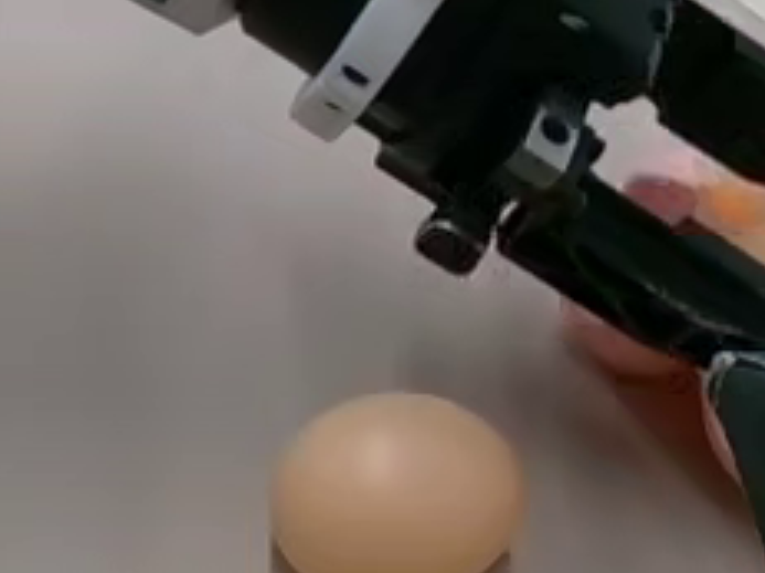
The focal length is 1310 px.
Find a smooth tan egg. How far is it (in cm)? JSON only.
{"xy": [395, 488], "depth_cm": 23.4}
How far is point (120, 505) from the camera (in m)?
0.26
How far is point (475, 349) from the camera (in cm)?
30.4
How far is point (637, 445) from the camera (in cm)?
29.1
